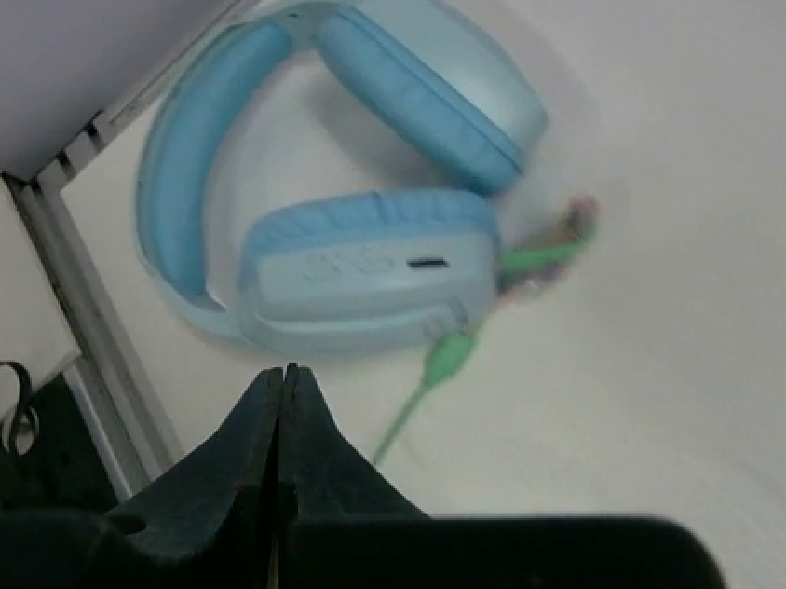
**Let me know whether the ear cup at pixel (369, 60) exceeds 60 millimeters in width. Answer yes or no.**
No.

**how long is the ear cup at pixel (369, 60) actually, not in the image**
104 millimeters.

**Could you tell me how far apart the ear cup at pixel (369, 60) and the headphones at pixel (356, 273) really are?**
89 millimeters.

**How far is the ear cup at pixel (369, 60) from me, looking through this camera?**
299 millimeters.

